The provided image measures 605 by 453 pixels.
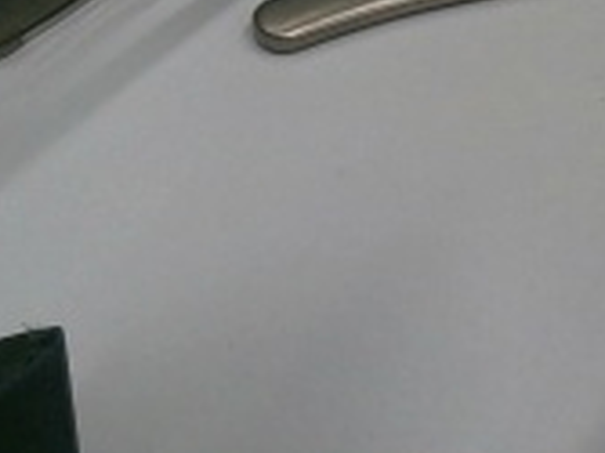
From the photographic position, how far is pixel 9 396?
0.079 metres

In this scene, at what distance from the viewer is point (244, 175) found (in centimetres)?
18.2

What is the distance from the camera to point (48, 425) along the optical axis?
8.6 cm

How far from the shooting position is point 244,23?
21.9cm

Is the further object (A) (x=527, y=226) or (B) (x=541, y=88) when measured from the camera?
(B) (x=541, y=88)

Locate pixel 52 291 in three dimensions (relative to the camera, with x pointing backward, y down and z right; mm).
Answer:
(-160, 13, -49)

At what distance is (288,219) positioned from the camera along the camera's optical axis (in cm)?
17.3

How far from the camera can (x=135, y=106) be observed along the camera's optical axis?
19.7cm

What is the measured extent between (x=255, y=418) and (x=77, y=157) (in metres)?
0.079

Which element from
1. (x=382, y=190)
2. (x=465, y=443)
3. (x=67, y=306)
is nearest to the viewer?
(x=465, y=443)

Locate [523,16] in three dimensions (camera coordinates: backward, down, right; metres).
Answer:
(-0.222, -0.059, 0.063)

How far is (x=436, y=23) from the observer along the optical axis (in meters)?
0.220

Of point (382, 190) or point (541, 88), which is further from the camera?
point (541, 88)

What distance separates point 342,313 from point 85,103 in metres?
0.086

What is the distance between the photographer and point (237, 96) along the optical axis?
0.656 feet

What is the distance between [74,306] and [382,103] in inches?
3.49

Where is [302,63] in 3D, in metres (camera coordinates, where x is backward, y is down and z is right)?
(-0.208, -0.041, 0.001)

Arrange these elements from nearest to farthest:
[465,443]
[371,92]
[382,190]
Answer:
[465,443]
[382,190]
[371,92]

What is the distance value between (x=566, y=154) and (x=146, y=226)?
0.099 meters

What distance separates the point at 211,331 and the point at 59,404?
65 mm

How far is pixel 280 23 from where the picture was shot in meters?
0.210

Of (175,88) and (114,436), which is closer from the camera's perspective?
(114,436)

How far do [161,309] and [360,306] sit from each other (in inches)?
1.54
